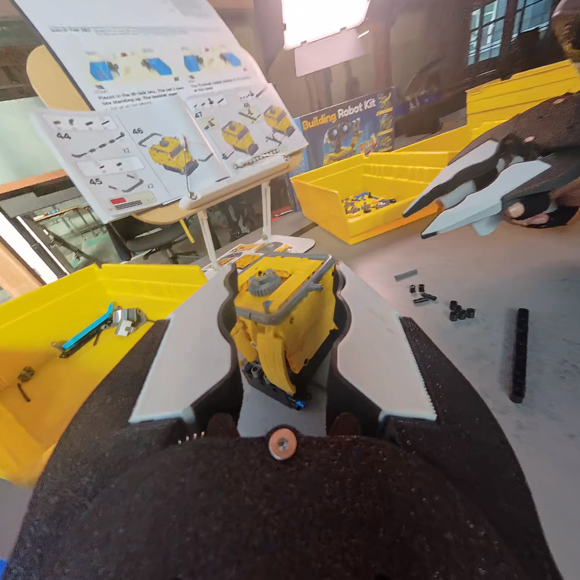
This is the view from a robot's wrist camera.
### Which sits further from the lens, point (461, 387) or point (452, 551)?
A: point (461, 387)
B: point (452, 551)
A

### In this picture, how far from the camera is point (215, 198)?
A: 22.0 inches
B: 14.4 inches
B

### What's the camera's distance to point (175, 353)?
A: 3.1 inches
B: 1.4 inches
A

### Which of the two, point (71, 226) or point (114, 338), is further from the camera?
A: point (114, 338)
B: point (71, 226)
B

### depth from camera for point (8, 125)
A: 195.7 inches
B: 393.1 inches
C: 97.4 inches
C

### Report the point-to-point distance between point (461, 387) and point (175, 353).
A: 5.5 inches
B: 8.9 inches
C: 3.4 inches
C

